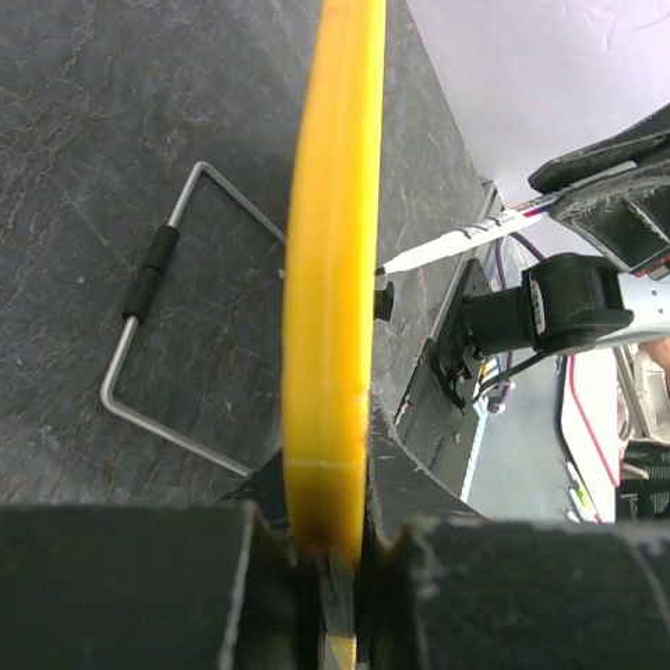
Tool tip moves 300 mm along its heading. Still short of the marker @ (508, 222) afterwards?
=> no
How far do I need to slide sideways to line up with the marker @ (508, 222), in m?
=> Probably 0.074 m to the right.
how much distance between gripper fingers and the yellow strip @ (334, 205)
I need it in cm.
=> 9.7 cm, roughly.
